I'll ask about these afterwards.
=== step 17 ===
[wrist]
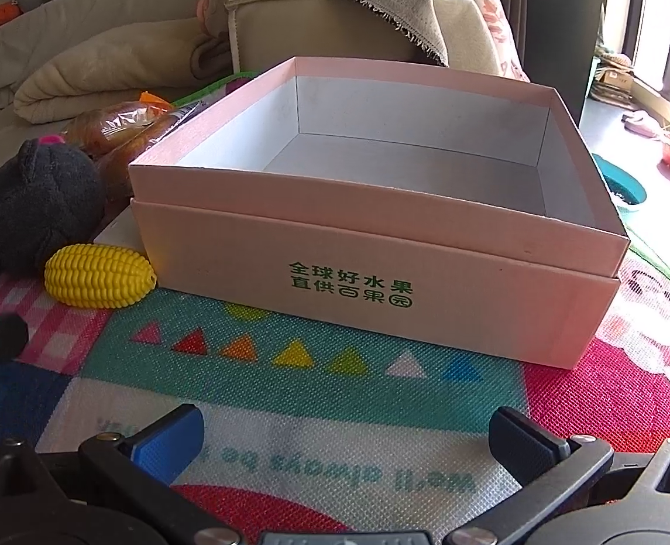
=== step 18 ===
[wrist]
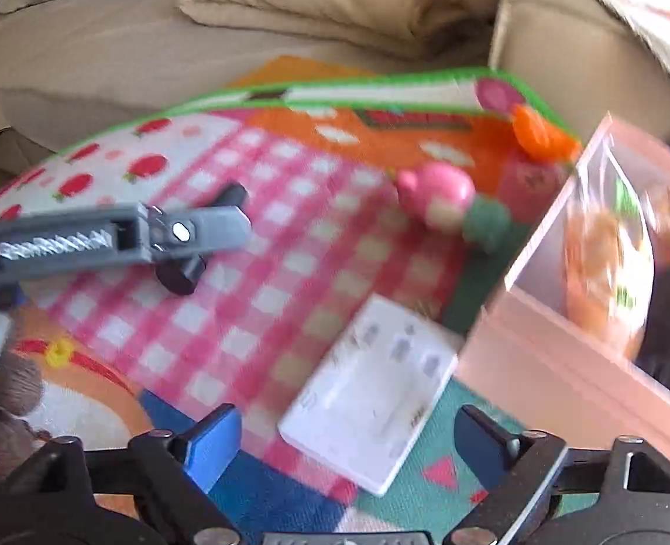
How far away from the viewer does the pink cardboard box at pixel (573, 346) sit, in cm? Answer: 12.9cm
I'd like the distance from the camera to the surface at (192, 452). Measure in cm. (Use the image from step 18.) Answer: 9.0cm
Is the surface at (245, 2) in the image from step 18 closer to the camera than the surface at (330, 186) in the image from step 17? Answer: no
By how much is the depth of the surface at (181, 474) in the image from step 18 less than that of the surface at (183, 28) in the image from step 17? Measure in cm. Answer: 56.9cm
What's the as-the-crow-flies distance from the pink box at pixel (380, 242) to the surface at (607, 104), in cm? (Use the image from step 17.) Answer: 301.5cm
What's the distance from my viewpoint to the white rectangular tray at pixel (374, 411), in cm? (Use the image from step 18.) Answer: 16.6cm
